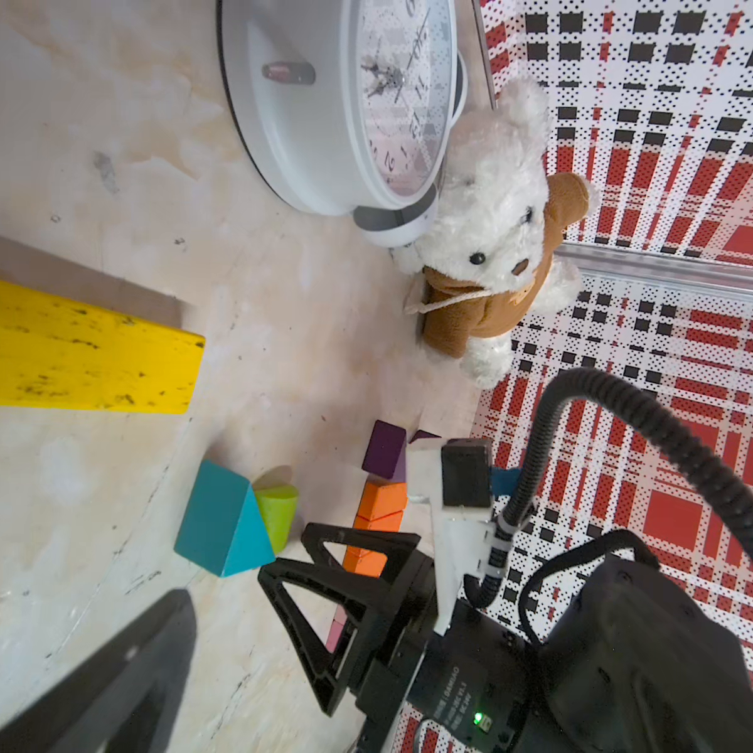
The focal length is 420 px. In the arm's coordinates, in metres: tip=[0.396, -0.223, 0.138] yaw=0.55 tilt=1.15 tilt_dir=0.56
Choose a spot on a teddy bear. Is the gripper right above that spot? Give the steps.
Teddy bear: at (490, 268)
Where the gripper would land: (59, 466)
Gap right in the image ≈ 0.253 m
Gap up in the image ≈ 0.014 m
Image right, in the arm's axes = (cos(yaw), sin(yaw)) = (cos(0.55), sin(0.55)) = (0.853, 0.523)
Image up, in the arm's axes = (-sin(yaw), cos(yaw)) = (-0.523, 0.853)
Move = gap right × image right + gap up × image up = 0.253 × (0.853, 0.523) + 0.014 × (-0.523, 0.853) = (0.208, 0.144) m
New position = tip + move = (0.396, -0.223) + (0.208, 0.144) = (0.604, -0.079) m
Length of the move = √(0.208² + 0.144²) = 0.253 m
Lined up (within 0.02 m)? 0.253 ≥ 0.02, so no
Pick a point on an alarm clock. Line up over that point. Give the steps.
Alarm clock: at (339, 74)
Where the gripper would land: (59, 466)
Gap right in the image ≈ 0.092 m
Gap up in the image ≈ 0.109 m
Image right, in the arm's axes = (cos(yaw), sin(yaw)) = (cos(0.55), sin(0.55)) = (0.853, 0.523)
Image up, in the arm's axes = (-sin(yaw), cos(yaw)) = (-0.523, 0.853)
Move = gap right × image right + gap up × image up = 0.092 × (0.853, 0.523) + 0.109 × (-0.523, 0.853) = (0.021, 0.141) m
New position = tip + move = (0.396, -0.223) + (0.021, 0.141) = (0.417, -0.082) m
Length of the move = √(0.021² + 0.141²) = 0.143 m
Already lined up (within 0.02 m)? 0.143 ≥ 0.02, so no
